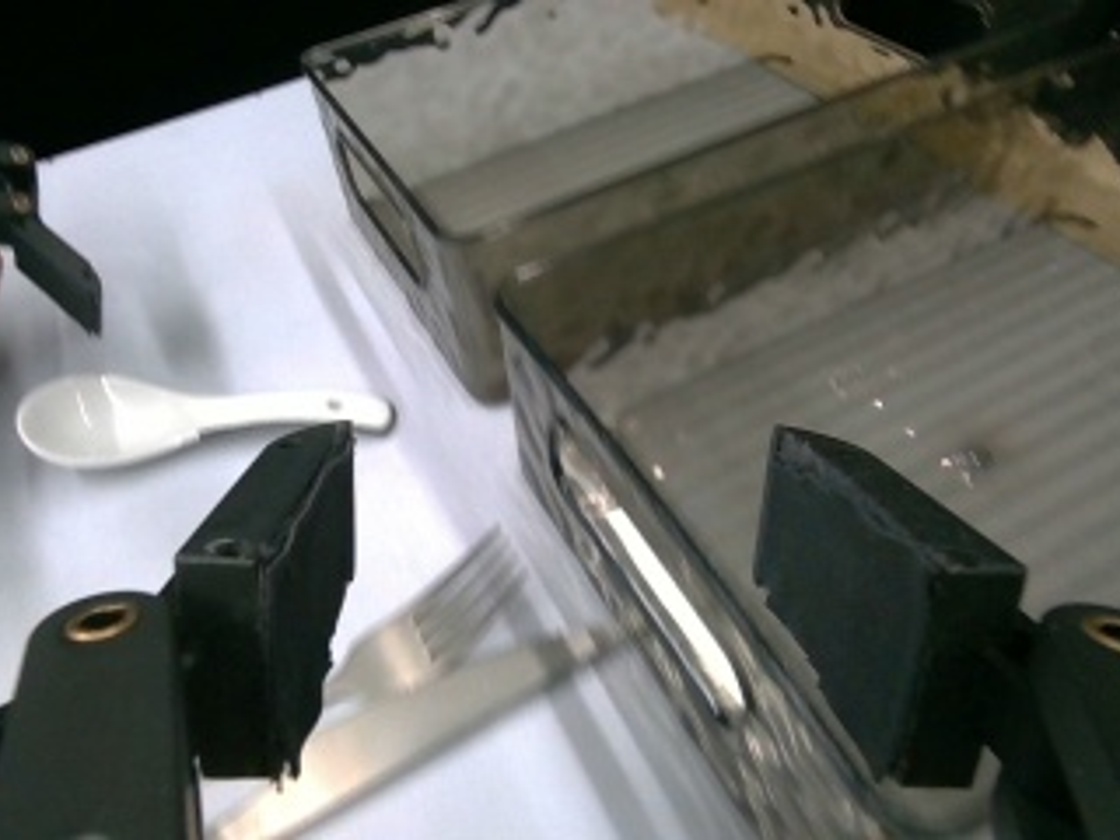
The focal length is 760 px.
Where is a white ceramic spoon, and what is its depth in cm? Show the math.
Position in the image: (99, 421)
Opposite edges: (19, 421), (390, 421)
Span in the image = 390 - 19 = 371 px
True span ~ 13.5 cm
Depth = focal length * true span / span in the image = 760 * 13.5 / 371 = 27.7 cm
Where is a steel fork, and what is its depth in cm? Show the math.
Position in the image: (418, 645)
Opposite edges: (351, 698), (516, 562)
Span in the image = sqrt((516 - 351)**2 + (698 - 562)**2) = 214 px
True span ~ 6.3 cm
Depth = focal length * true span / span in the image = 760 * 6.3 / 214 = 22.4 cm
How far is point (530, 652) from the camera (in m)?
0.21
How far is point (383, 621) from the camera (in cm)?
23.1
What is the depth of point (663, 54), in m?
0.39
